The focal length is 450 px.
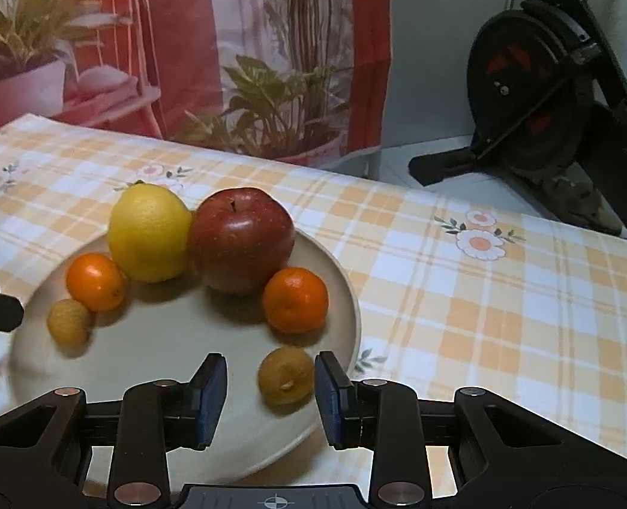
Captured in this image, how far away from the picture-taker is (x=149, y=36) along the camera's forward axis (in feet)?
2.035

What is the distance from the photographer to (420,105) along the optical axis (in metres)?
1.364

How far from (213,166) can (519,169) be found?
41.91 inches

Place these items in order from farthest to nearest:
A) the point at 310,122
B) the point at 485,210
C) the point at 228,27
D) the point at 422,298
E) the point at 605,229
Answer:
the point at 605,229 → the point at 310,122 → the point at 228,27 → the point at 485,210 → the point at 422,298

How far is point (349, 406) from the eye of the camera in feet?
0.328

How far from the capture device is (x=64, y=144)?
1.474 feet

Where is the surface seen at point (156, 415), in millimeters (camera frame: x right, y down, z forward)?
(-30, 31, 79)

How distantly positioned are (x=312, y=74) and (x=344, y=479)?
78.0 cm

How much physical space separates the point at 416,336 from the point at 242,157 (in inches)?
10.09

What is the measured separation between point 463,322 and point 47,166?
0.426 m

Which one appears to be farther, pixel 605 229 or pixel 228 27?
pixel 605 229

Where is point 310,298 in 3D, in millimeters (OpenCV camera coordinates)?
(-2, 23, 232)

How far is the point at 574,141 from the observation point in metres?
0.971

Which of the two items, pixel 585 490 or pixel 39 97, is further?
pixel 39 97

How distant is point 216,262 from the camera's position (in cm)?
23.5

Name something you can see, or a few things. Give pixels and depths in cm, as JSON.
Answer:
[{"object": "table", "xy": [531, 319], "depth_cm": 25.9}]

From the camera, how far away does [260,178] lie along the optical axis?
38.8cm

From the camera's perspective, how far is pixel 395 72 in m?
1.255
